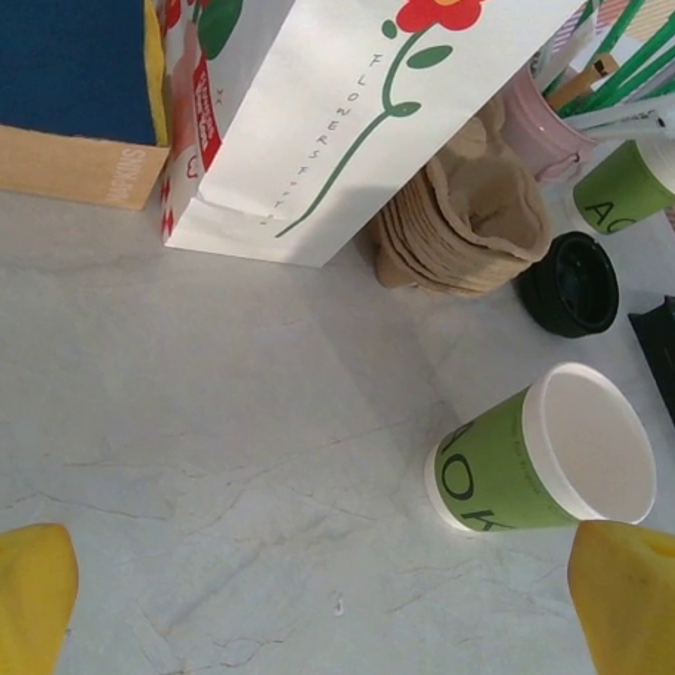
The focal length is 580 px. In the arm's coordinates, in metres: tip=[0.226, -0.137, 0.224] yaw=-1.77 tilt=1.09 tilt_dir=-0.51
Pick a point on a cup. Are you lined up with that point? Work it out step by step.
Cup: pixel (550, 146)
Spot straight below the gripper: (72, 635)
Gap right in the picture ~ 0.267 m
Gap up in the picture ~ 0.344 m
Picture right, in the arm's axes = (cos(yaw), sin(yaw)) = (cos(-1.77), sin(-1.77)) = (-0.198, -0.980)
Picture up, in the arm's axes = (-sin(yaw), cos(yaw)) = (0.980, -0.198)
Move = gap right * picture right + gap up * picture up = 0.267 * (-0.198, -0.980) + 0.344 * (0.980, -0.198) = (0.284, -0.330) m
Goal = tip + move = (0.226, -0.137) + (0.284, -0.330) = (0.510, -0.467) m
Length of the move = sqrt(0.284**2 + (-0.330)**2) = 0.435 m
Lined up (within 0.02 m)? 0.435 >= 0.02, so no
